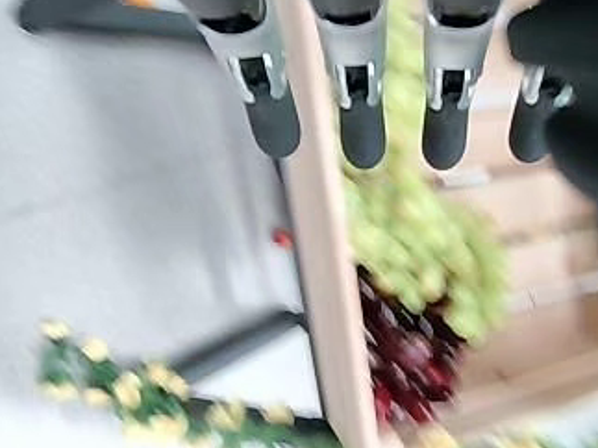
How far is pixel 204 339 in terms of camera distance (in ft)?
2.941

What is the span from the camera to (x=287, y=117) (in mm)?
156

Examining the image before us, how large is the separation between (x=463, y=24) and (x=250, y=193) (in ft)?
2.781

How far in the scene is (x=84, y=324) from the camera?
0.802m

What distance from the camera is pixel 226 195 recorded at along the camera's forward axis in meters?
0.957

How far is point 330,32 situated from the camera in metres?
0.141

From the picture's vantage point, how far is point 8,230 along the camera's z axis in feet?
2.533

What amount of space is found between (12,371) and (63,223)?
0.622ft

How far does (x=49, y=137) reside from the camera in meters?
0.818

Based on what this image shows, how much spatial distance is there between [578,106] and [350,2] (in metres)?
0.071

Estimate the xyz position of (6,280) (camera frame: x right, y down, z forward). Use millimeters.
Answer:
(-333, 73, 760)

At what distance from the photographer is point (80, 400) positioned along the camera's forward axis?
2.553 feet

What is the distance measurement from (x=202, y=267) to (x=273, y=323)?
0.138 m

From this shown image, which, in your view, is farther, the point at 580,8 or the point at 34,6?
the point at 34,6

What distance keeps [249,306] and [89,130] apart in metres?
0.317

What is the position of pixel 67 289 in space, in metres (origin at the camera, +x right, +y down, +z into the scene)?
(-0.283, 0.088, 0.798)

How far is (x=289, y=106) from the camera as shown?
0.499ft

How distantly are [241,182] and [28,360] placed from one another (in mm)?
394

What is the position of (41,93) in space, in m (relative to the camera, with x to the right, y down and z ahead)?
(-0.300, -0.148, 0.823)

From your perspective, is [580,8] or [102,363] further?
[102,363]
